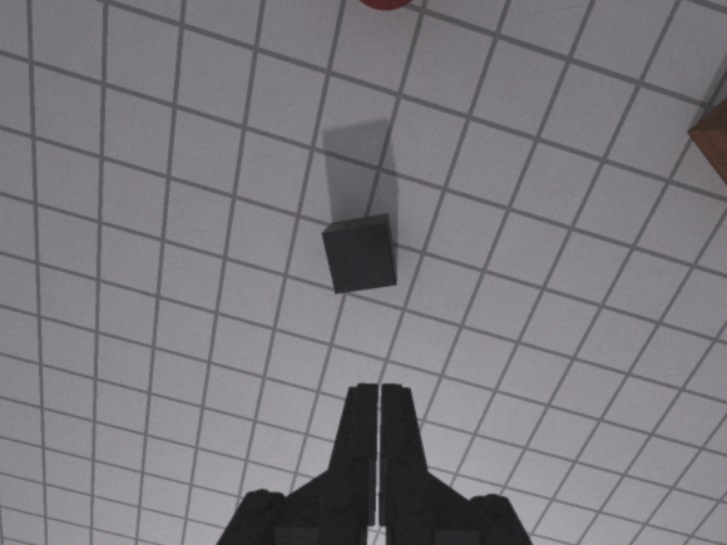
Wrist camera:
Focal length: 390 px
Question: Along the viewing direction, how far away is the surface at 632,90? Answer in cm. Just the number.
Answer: 23.1

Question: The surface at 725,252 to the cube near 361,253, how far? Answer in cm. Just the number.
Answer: 24.5

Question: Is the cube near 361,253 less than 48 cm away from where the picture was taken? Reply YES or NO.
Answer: YES

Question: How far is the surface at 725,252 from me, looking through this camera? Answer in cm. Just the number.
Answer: 25.1

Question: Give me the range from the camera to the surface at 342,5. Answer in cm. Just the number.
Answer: 23.4

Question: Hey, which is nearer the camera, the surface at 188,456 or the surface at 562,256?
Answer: surface at 562,256

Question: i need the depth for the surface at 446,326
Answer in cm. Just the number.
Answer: 28.5

